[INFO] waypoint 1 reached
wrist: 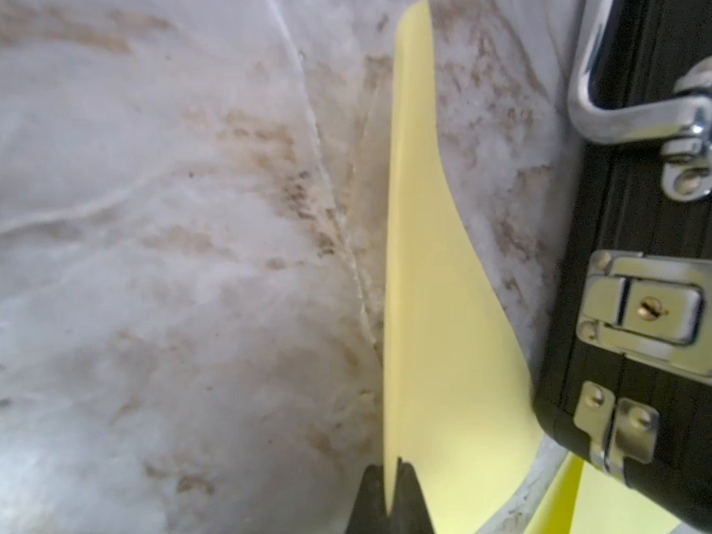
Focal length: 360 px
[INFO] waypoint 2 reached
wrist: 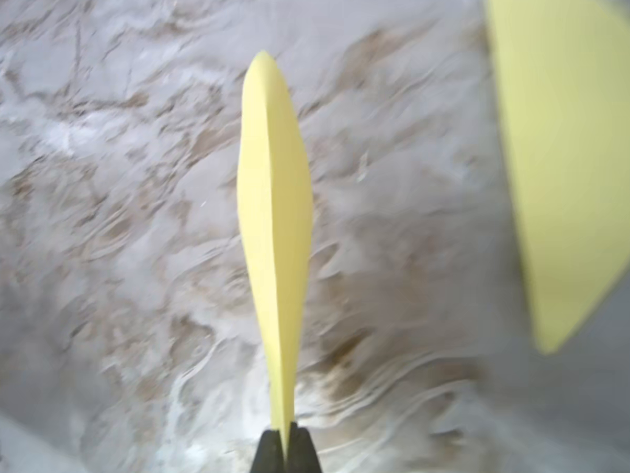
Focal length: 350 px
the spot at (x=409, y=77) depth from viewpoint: 22 cm
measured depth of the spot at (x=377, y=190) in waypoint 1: 9 cm
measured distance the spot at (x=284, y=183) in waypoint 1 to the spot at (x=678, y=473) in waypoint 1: 12 cm
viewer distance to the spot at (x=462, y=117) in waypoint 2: 21 cm
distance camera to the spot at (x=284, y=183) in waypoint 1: 8 cm
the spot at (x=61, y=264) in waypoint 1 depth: 7 cm
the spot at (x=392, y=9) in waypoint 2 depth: 23 cm
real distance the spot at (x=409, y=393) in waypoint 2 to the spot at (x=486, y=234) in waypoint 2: 9 cm
